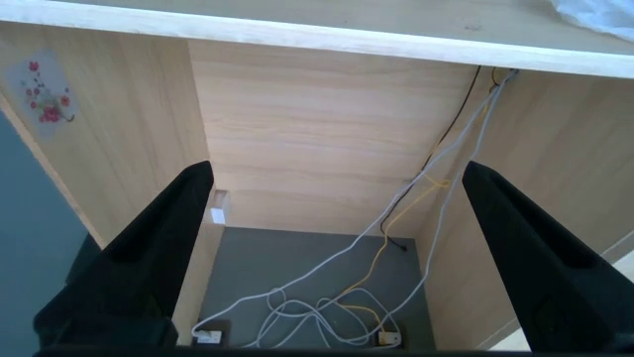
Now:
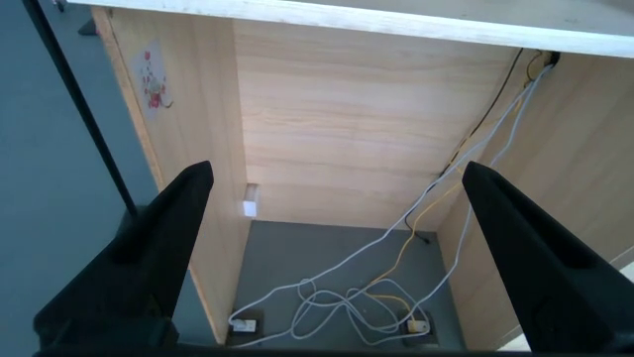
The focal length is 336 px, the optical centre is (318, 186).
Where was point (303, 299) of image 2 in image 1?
[272, 310]
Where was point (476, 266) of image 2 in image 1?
[448, 276]
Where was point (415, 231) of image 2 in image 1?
[389, 238]
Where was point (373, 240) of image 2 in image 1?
[346, 247]
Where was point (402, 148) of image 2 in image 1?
[371, 154]
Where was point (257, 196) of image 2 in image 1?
[225, 203]
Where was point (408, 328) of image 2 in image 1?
[379, 340]
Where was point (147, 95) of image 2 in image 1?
[35, 109]
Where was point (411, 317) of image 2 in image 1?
[381, 329]
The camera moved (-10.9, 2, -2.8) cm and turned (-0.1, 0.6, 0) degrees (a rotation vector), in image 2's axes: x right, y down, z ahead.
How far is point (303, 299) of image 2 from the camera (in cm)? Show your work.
In image 1: (272, 310)
Lens distortion: small
Without the rotation = (272, 310) rotated by (0.1, -0.6, 0) degrees = (268, 310)
Parallax in x = 268 - 303 = -35 px
Pixels from centre = 268 - 318 = -50 px
Depth = (focal length × move right - pixels from centre × move ahead) / parallax = (336 × (-10.9) - (-50) × (-2.8)) / (-35) = (-3662.4 - 140) / (-35) = -3802.4 / (-35) = 108.6 cm
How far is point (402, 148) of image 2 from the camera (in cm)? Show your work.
In image 1: (371, 154)
Lens distortion: small
Without the rotation = (371, 154) rotated by (0.1, -0.6, 0) degrees = (367, 153)
Parallax in x = 367 - 402 = -35 px
Pixels from centre = 367 - 318 = 49 px
Depth = (focal length × move right - pixels from centre × move ahead) / parallax = (336 × (-10.9) - 49 × (-2.8)) / (-35) = (-3662.4 - (-137.2)) / (-35) = -3525.2 / (-35) = 100.7 cm
